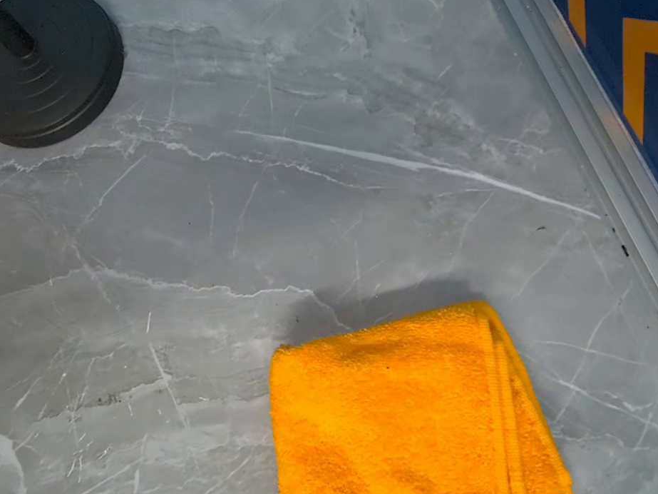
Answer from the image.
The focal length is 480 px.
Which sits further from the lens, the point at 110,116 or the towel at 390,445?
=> The point at 110,116
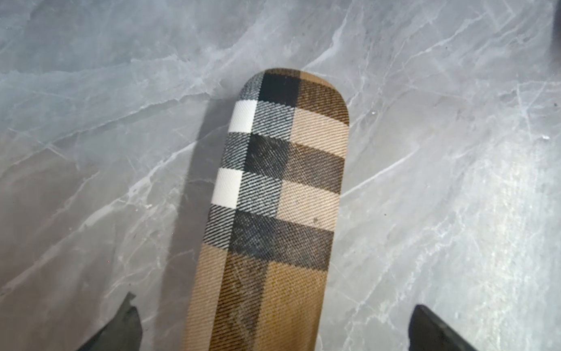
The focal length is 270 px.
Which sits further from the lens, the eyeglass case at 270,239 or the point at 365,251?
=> The point at 365,251
